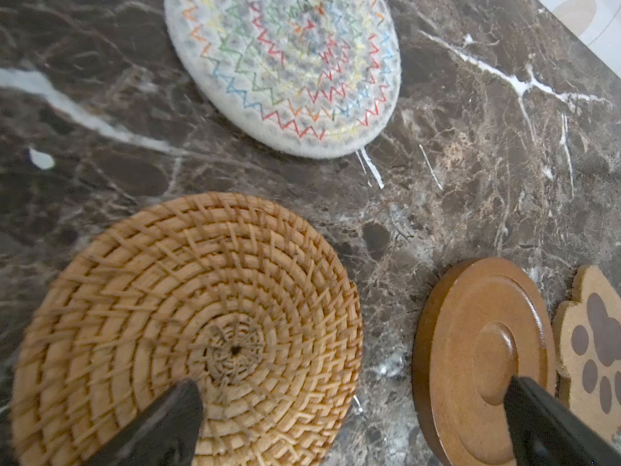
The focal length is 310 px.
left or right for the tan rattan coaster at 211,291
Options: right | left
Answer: left
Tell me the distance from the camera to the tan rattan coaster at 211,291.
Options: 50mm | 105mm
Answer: 105mm
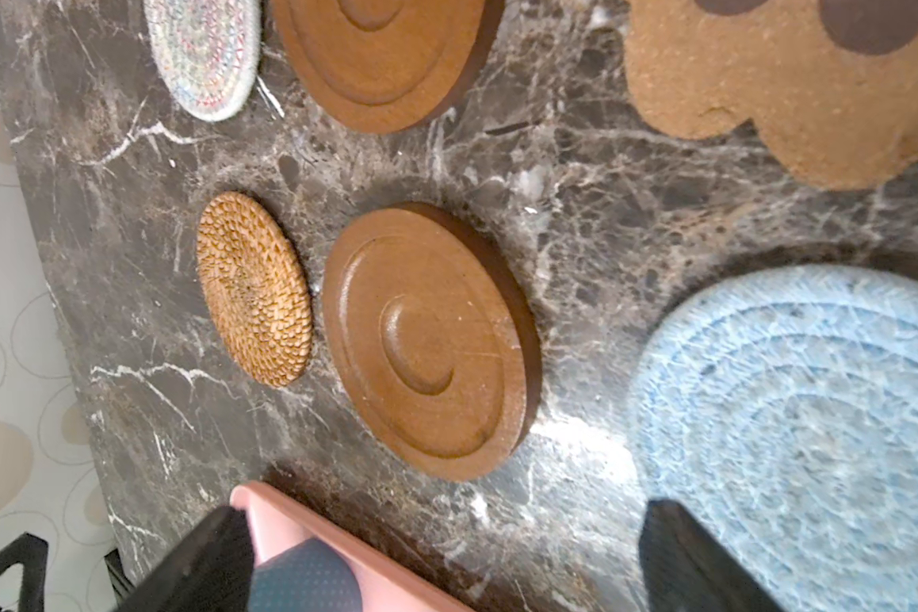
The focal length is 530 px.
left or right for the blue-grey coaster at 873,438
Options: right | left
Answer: right
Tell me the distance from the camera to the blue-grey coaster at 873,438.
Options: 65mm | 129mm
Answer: 129mm
